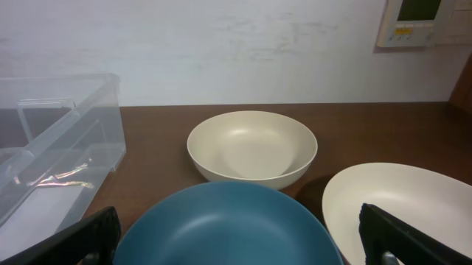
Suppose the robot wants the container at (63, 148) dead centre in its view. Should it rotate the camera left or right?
Left.
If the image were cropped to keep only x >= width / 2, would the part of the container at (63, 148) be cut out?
Yes.
